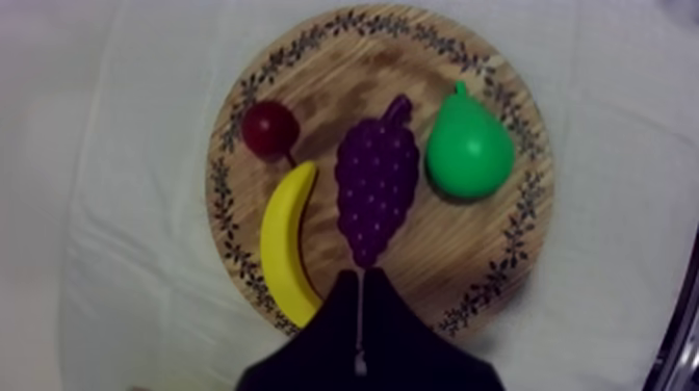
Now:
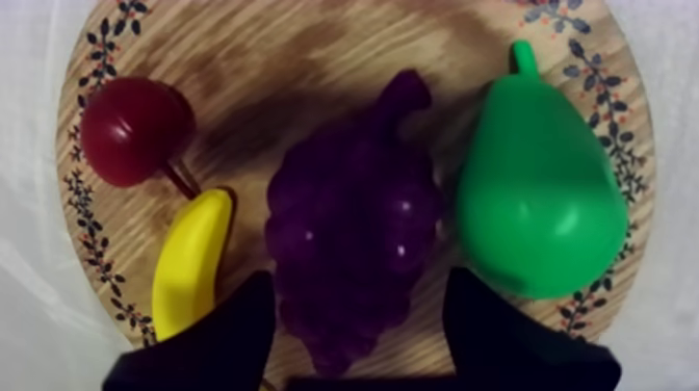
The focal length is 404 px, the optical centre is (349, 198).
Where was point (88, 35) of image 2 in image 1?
[242, 82]
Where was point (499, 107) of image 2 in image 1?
[443, 107]
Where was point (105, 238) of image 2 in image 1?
[231, 199]
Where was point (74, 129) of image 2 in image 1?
[224, 133]
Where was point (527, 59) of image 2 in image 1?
[461, 88]
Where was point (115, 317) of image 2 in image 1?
[225, 255]
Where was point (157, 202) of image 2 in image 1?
[270, 177]
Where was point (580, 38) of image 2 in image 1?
[490, 76]
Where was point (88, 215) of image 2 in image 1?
[223, 185]
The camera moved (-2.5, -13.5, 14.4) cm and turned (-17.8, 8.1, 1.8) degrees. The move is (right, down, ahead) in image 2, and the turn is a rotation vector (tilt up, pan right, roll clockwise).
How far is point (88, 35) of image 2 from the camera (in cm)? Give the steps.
Same point in image 1: (242, 82)
Lens distortion: too large to triangulate
Estimated depth ~ 16.7 cm
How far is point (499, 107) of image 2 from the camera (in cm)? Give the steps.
Same point in image 1: (443, 107)
Lens distortion: too large to triangulate
Estimated depth ~ 13.7 cm
